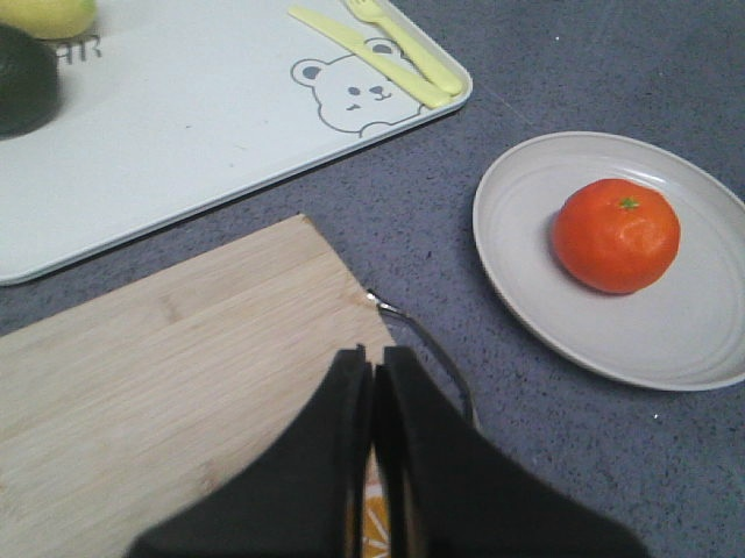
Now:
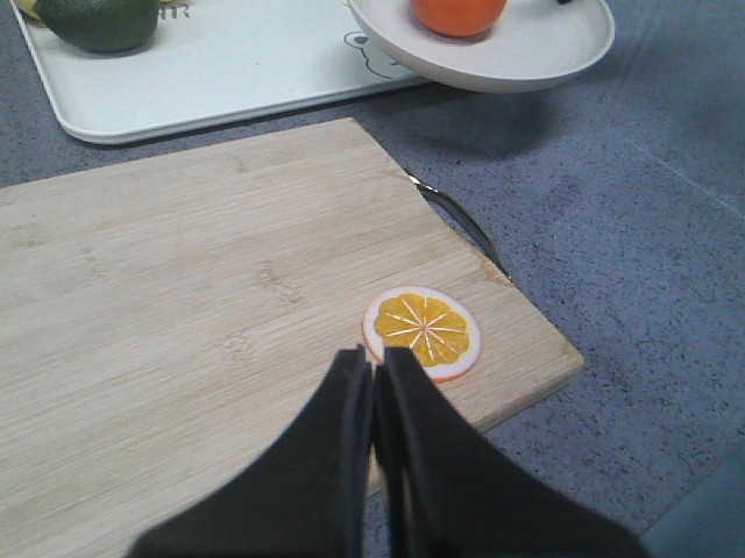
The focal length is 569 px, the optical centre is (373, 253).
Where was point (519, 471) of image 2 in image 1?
on the gripper
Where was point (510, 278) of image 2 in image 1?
hidden
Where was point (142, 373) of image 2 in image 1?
out of view
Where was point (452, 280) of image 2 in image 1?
hidden
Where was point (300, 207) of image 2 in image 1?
[246, 369]
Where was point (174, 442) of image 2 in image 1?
out of view
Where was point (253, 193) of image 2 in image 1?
[189, 353]
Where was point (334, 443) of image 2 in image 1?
on the gripper
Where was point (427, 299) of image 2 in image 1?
hidden
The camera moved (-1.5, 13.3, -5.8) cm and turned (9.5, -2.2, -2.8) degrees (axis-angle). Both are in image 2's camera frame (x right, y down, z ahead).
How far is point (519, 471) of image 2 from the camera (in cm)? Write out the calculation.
In image 1: it moves with the camera, so can't triangulate
Depth ≈ 7.4 cm
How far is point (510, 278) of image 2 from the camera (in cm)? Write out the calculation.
In image 1: hidden, so can't triangulate
Depth ≈ 33.1 cm
